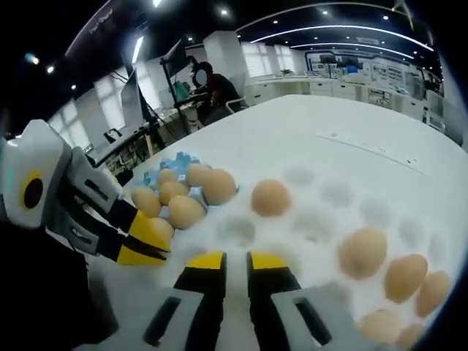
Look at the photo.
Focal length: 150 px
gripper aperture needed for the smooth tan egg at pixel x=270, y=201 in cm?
4.0 cm.
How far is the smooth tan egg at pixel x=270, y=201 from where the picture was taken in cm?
14.4 cm.
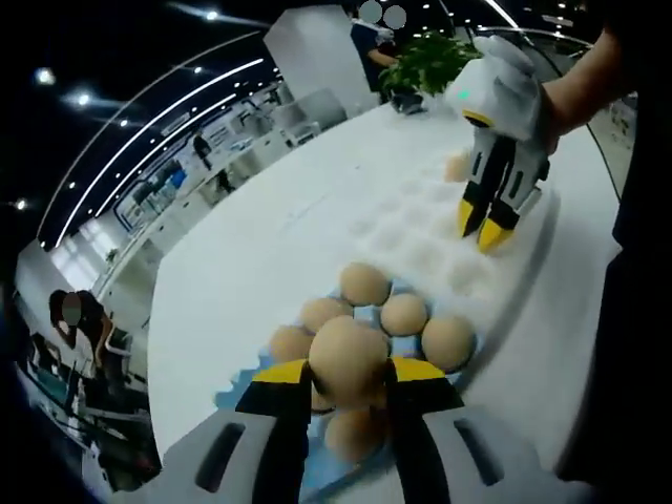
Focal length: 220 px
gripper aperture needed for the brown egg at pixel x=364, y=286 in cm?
4.6 cm.
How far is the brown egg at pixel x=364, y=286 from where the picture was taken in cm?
19.7 cm.
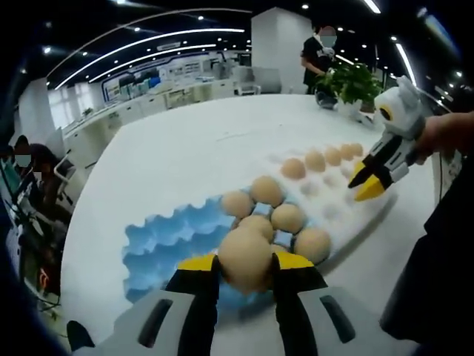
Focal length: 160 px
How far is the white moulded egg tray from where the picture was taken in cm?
21.2 cm.
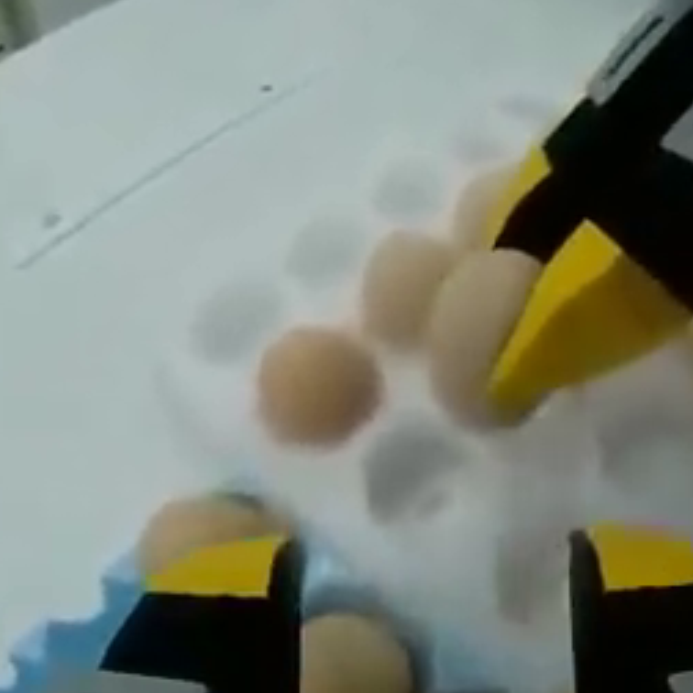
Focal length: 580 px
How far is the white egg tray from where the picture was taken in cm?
16.1 cm.
